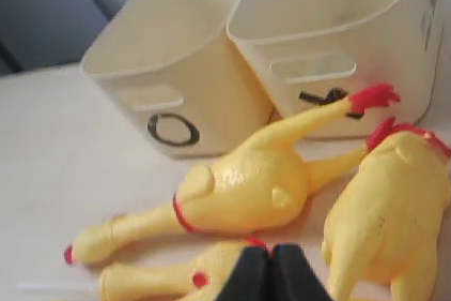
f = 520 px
how much to nudge the hand left or right for the small chicken @ (254, 189)
I need it in millimeters. No need to be exact.
Answer:
Left 9 millimeters.
Checking: how far is the small chicken @ (254, 189) from my camera right now, in millimeters? No need to be exact.
Answer:
437 millimeters.
